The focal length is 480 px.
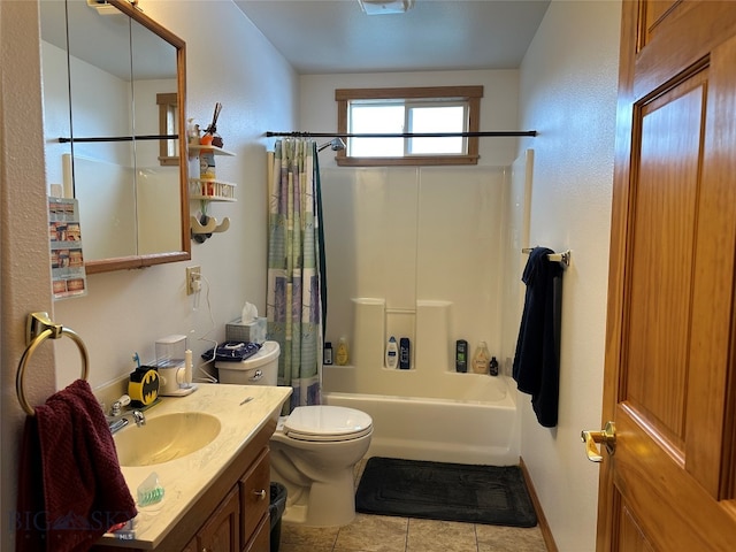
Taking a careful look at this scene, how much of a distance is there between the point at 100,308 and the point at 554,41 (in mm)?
2261

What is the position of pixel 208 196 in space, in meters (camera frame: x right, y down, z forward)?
(-0.66, -0.33, 1.99)

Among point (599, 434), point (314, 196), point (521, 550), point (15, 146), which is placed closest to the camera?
point (15, 146)

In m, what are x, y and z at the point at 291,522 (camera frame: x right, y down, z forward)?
(-0.38, 1.22, 2.38)

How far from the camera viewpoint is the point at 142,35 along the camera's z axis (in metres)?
1.63

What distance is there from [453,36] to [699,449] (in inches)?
105

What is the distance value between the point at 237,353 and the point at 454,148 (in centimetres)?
227

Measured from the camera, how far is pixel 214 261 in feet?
7.38

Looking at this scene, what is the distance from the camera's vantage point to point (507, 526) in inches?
92.8

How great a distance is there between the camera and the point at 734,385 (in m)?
0.63

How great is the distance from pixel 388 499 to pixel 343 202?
6.60 feet

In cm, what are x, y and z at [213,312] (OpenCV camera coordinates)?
(-73, 17, 225)

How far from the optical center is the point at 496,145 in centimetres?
345

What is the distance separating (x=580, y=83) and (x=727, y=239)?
147cm

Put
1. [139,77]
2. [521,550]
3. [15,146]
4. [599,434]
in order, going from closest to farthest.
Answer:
1. [15,146]
2. [599,434]
3. [139,77]
4. [521,550]

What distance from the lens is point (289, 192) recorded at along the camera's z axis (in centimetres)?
286

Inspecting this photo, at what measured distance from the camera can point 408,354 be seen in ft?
11.6

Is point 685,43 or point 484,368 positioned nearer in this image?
point 685,43

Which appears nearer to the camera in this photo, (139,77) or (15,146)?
(15,146)

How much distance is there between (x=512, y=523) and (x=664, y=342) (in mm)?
1908

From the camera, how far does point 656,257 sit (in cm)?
86

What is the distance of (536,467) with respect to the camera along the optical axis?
249 cm

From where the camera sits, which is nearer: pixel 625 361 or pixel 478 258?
pixel 625 361
